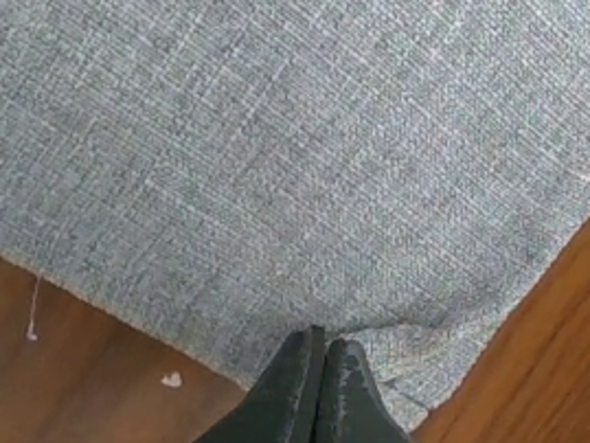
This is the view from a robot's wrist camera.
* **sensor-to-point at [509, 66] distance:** 147 mm
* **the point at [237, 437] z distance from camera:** 98 mm
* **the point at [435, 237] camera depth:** 156 mm
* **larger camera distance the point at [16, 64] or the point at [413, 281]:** the point at [413, 281]
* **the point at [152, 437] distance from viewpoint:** 164 mm
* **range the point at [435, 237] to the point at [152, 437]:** 65 mm
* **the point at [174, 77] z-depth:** 138 mm
